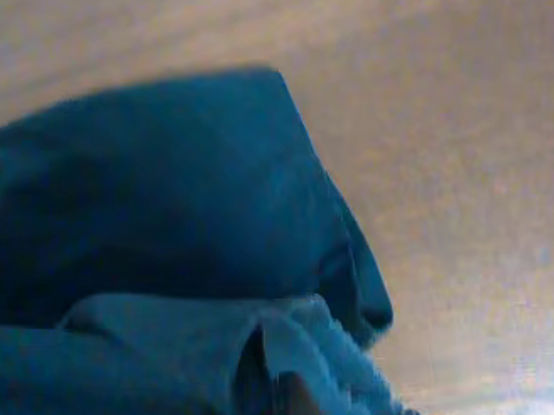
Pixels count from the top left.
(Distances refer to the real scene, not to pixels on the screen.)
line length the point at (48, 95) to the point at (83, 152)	7 centimetres
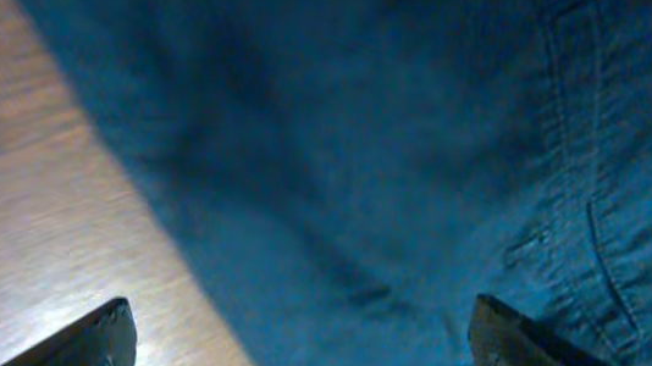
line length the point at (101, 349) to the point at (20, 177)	8 centimetres
